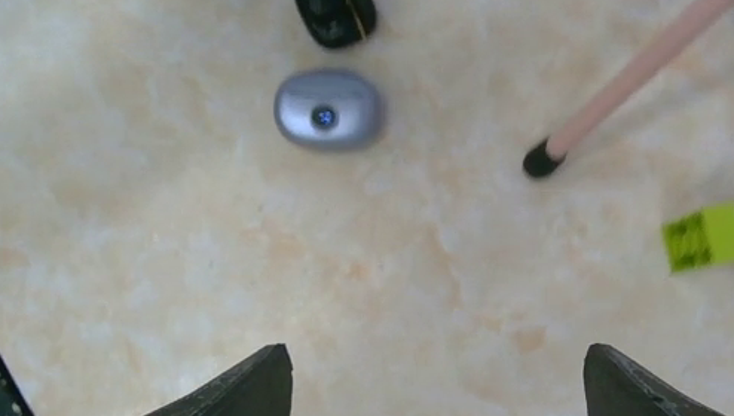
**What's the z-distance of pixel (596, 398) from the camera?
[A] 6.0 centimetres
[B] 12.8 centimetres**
B

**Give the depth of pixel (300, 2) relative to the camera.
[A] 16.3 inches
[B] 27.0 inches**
A

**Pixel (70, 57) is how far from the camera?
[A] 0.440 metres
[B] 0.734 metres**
A

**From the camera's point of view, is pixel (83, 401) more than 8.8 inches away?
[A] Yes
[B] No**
A

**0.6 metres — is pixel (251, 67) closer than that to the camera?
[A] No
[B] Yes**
B

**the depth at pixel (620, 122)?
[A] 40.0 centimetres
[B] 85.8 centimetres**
A

